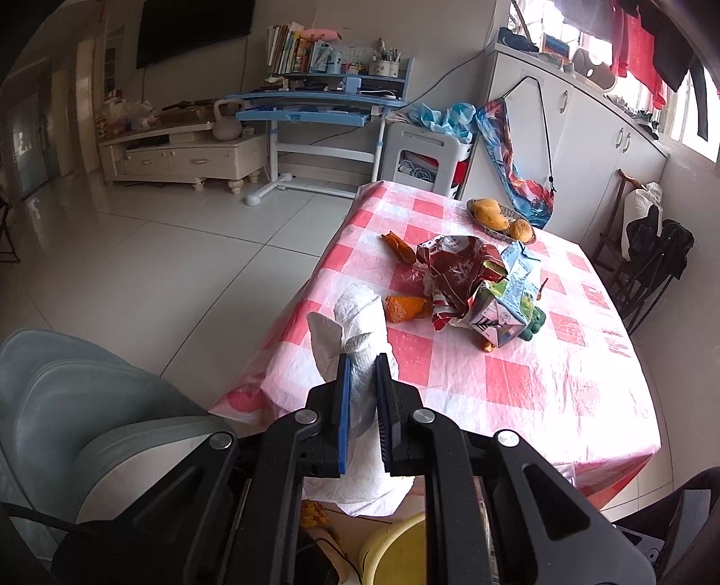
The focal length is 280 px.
- Along the viewing direction, how far away is the point at <398, 128> (centimeters)? Return JSON.
- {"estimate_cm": 107.9}
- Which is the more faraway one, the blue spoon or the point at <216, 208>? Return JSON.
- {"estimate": null}
- is the camera less than 200 cm away from the point at <442, 96>
Return JSON.
- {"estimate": true}
- checked table visible? Return JSON.
- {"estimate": true}
- I'd like the distance from the camera to the white paper towel. Use centimeters. Return JSON.
- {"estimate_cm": 12.3}
